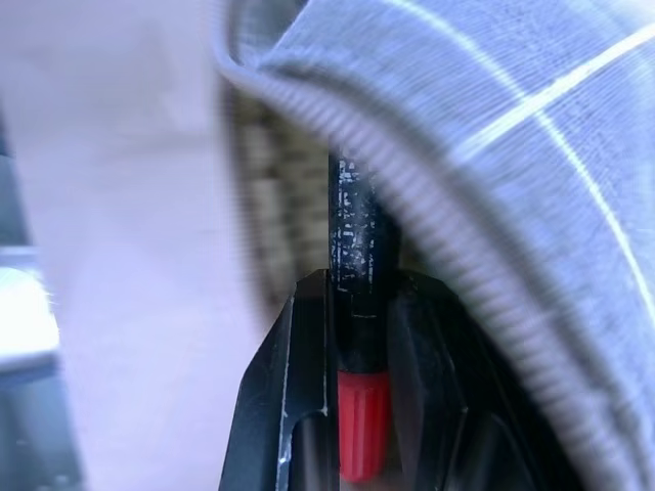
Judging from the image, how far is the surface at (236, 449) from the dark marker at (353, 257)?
42 mm
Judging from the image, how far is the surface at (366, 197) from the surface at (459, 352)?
31 mm
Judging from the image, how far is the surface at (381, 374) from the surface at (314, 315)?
28 mm
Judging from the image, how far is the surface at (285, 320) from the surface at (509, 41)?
62 mm
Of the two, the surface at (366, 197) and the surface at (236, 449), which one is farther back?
the surface at (366, 197)
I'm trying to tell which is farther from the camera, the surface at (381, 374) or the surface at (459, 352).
the surface at (381, 374)
